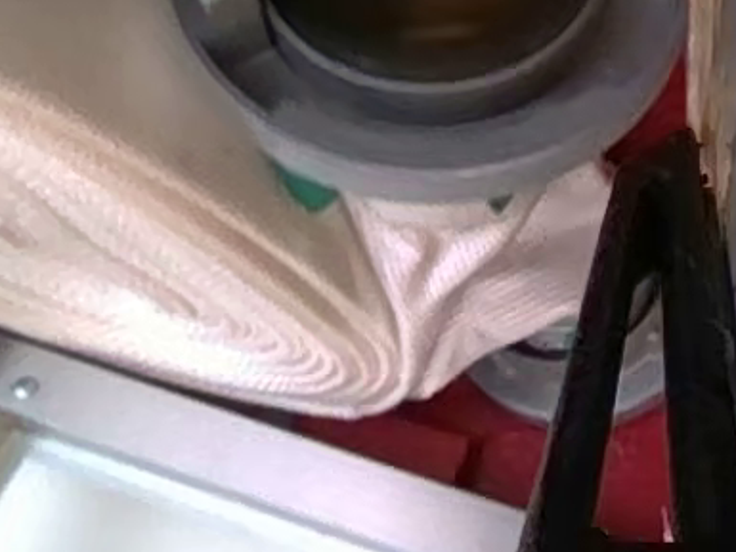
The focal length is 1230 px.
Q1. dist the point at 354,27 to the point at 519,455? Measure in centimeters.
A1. ~25.5 centimeters.

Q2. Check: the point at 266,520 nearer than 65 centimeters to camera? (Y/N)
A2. Y.

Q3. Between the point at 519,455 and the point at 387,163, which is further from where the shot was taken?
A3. The point at 519,455.

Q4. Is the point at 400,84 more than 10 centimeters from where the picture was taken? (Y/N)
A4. Y.

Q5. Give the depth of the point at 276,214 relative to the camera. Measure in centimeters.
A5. ~30.2 centimeters.

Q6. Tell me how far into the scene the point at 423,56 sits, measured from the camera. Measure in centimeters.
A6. ~25.0 centimeters.

